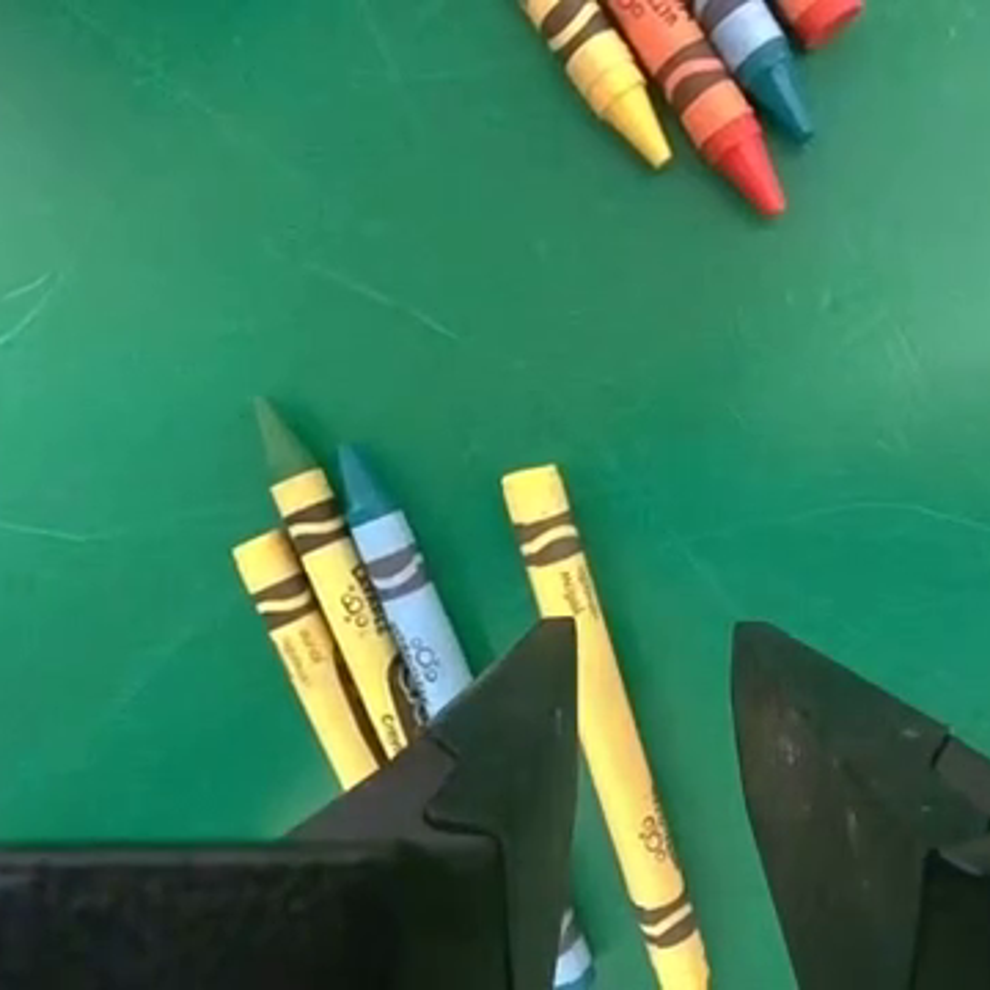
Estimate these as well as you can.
- If you want to line up with the yellow crayon located at (534, 496), is it a left or a right move? Use a full sentence.
- Compared with the jaws, the yellow crayon located at (534, 496) is off to the left.
- From the tips of the fingers, how far is it to the blue crayon located at (383, 534)? Use a full sentence.
- The gap from the gripper tips to the blue crayon located at (383, 534) is around 4.8 cm.
- Give the along-axis distance from the fingertip plane to the yellow crayon located at (534, 496). Use a full sentence.
- Looking down the gripper's axis, the fingertips are behind the yellow crayon located at (534, 496) by 2.6 cm.
